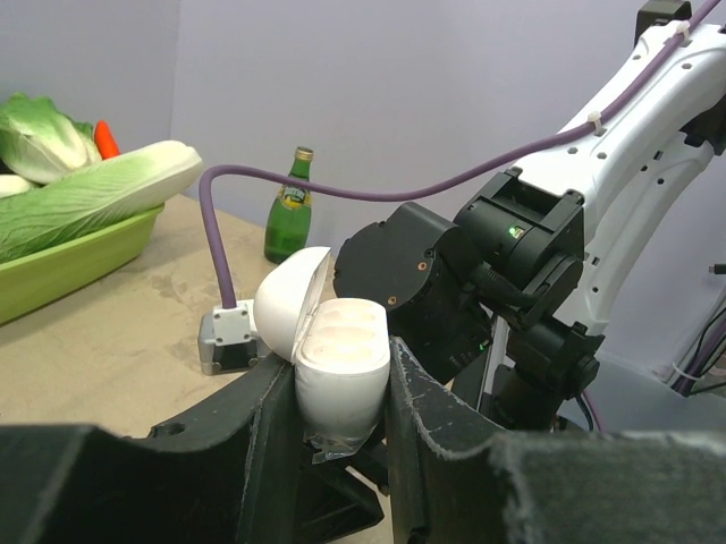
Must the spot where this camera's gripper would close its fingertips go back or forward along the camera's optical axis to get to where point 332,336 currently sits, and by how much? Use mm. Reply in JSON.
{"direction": "back", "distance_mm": 31}

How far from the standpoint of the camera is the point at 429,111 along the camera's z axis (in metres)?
0.72

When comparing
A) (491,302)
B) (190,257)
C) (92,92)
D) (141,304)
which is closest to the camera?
(491,302)

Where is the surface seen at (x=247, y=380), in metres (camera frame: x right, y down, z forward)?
(-0.028, 0.024, 0.102)

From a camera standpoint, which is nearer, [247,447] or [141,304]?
[247,447]

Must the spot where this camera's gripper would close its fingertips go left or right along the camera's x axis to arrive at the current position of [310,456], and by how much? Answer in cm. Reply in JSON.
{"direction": "left", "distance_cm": 2.6}

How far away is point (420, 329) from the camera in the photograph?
0.23 metres

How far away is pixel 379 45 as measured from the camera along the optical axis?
71.4 cm

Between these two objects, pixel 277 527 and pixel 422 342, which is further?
pixel 422 342

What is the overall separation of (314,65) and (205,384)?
0.57 metres

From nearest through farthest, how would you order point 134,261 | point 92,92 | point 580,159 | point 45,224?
point 580,159 → point 45,224 → point 134,261 → point 92,92

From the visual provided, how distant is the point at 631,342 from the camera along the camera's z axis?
28.44 inches

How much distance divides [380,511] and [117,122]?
0.80m

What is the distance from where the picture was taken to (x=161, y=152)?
22.89 inches

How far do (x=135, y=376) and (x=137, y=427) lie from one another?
6.6cm

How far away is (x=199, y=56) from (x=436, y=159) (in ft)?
1.63

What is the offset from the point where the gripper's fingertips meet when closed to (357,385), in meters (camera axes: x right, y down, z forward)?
(0.005, 0.001, -0.044)

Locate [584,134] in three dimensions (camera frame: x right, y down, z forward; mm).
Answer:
(147, -97, 300)

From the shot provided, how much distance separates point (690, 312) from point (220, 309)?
28.47 inches

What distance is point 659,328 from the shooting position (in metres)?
0.70

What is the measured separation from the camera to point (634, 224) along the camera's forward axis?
0.40m

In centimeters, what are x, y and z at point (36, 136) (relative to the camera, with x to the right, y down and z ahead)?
(-41.8, -17.4, 54.7)

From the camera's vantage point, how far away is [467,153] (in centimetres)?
71.8

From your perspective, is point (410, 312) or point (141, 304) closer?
point (410, 312)

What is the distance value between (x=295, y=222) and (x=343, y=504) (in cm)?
48.0

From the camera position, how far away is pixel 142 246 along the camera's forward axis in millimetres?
606

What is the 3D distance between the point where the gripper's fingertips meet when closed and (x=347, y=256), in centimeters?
9.4
